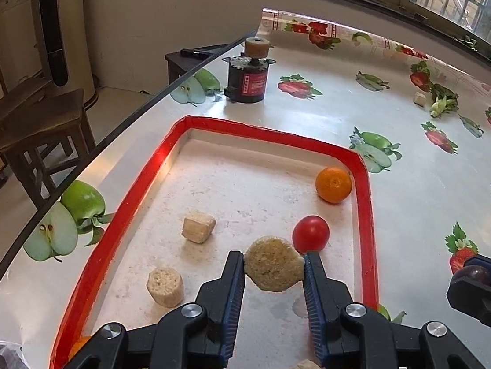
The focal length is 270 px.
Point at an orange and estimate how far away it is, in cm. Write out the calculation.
Pixel: (333, 183)
Edge pixels: (316, 176), (349, 192)
Size in pixels = sqrt((349 - 316)^2 + (192 - 176)^2) = 37 px
Actual size: about 3.6 cm
Distance = focal length * actual size / size in pixels = 270 * 3.6 / 37 = 26.3 cm
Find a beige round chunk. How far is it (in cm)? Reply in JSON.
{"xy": [165, 284], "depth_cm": 16.2}
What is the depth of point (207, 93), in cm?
37.3
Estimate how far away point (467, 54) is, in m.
1.013
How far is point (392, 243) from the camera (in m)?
0.250
